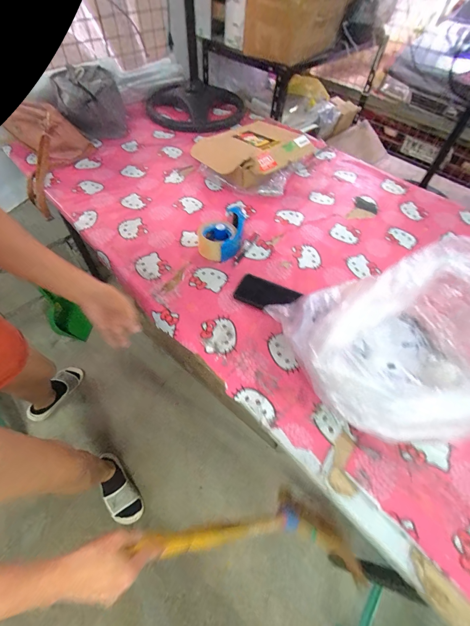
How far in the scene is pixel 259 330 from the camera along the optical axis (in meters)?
0.58

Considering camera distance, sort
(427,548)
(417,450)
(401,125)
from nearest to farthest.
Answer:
(427,548), (417,450), (401,125)

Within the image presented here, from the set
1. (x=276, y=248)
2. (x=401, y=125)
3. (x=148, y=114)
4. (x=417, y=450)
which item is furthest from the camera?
(x=401, y=125)

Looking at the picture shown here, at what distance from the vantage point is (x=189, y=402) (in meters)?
1.28

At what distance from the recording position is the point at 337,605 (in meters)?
0.94

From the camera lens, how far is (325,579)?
969 mm

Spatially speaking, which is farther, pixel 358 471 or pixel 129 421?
pixel 129 421

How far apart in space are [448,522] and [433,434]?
0.23 metres

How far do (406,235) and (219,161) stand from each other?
0.66m

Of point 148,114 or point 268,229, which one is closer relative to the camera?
point 268,229

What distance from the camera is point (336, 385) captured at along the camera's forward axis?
0.31 m

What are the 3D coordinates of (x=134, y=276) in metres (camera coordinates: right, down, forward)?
(-0.237, -0.085, 0.661)

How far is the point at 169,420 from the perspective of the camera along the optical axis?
4.059ft

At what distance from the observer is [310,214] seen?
33.56 inches

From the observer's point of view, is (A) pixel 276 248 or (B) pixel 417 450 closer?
(B) pixel 417 450

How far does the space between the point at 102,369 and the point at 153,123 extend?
1127mm

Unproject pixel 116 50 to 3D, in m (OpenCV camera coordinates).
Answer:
(-0.494, -1.093, 1.175)

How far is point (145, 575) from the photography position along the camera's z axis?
0.94m

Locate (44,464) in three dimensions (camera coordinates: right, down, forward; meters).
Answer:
(-0.397, 0.316, 0.588)

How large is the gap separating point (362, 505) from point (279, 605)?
0.87 meters

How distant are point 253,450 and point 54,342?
110.3cm

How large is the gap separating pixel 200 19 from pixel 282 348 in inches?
59.82

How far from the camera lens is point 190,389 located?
1.31m
